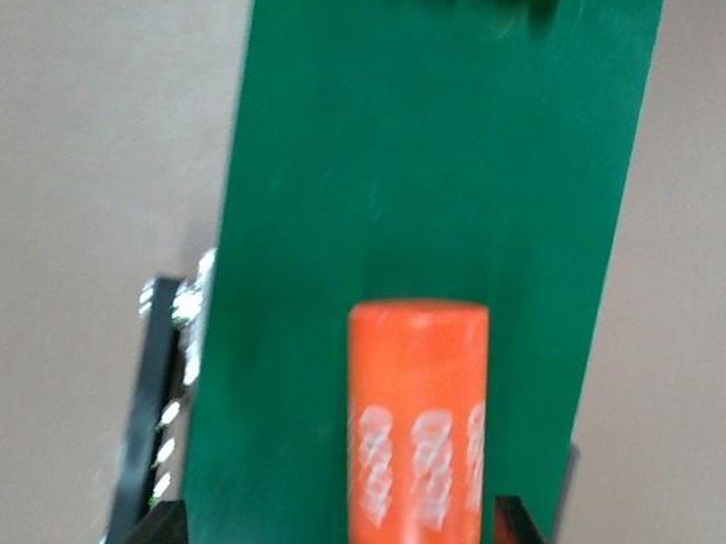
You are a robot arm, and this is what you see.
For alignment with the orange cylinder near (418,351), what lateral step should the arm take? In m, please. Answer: 0.023 right
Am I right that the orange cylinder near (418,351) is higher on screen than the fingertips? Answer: yes
